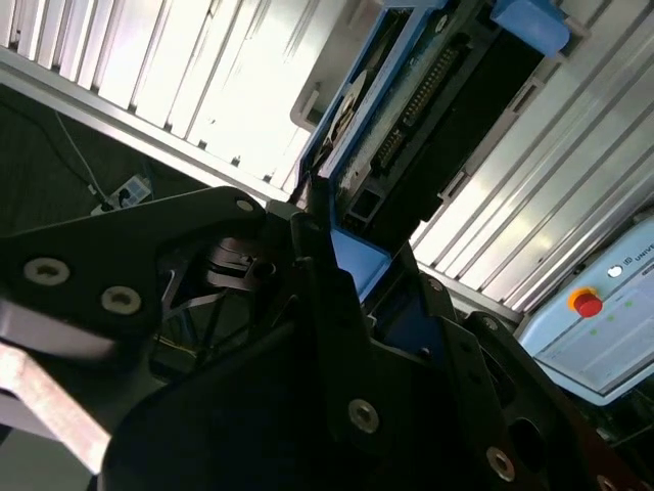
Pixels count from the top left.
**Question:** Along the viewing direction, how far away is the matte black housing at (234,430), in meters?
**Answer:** 0.061

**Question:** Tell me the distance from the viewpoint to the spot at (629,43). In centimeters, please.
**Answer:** 39.8

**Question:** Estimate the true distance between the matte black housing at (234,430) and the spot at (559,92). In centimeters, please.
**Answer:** 48.1

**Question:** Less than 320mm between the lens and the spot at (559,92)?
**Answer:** No

